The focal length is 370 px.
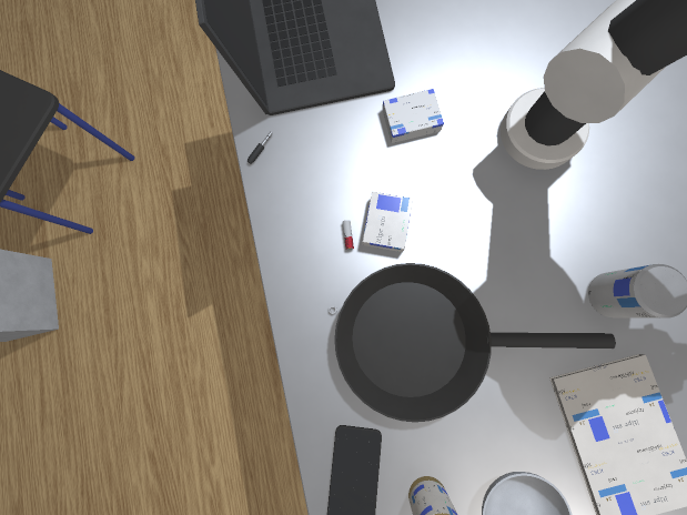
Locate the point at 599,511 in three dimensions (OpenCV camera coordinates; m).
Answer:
(0.382, 0.378, 0.541)

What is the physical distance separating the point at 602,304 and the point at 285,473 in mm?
1341

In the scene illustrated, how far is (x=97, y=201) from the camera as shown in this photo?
1.672 meters

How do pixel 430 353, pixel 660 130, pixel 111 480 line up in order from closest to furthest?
pixel 430 353, pixel 660 130, pixel 111 480

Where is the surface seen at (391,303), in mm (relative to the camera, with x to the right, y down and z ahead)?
(81, 78, 613)

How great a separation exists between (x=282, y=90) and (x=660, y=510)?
0.906 m

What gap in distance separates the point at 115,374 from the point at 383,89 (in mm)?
1576

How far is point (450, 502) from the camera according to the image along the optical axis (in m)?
0.506

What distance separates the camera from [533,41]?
0.681 meters

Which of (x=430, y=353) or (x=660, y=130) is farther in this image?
(x=660, y=130)

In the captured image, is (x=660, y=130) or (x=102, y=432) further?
(x=102, y=432)

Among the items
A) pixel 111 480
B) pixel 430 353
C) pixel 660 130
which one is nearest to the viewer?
pixel 430 353

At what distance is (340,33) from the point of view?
68.8 centimetres

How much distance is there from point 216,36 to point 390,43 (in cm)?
34.6

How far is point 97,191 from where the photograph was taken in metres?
1.680

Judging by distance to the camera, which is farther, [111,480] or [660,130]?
[111,480]

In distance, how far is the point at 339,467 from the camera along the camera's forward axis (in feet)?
1.876

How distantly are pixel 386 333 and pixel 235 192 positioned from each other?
1254 millimetres

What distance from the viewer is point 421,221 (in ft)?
2.089

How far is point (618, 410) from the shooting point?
0.562 m

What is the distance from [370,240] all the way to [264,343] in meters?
1.077

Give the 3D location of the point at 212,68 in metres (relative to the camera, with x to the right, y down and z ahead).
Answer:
(-0.625, -0.903, 1.753)

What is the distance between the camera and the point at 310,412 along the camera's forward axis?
59.5 cm
